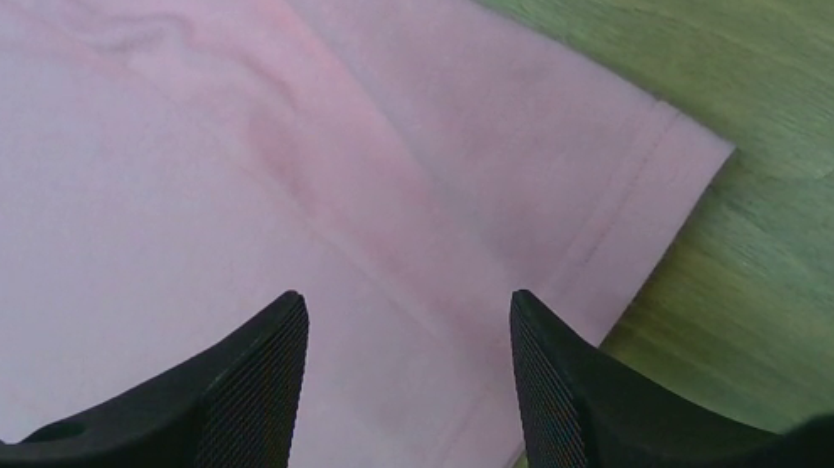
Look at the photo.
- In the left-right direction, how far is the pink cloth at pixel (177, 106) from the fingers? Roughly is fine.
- Left by 9 centimeters.
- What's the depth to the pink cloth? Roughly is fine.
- 24 centimeters.
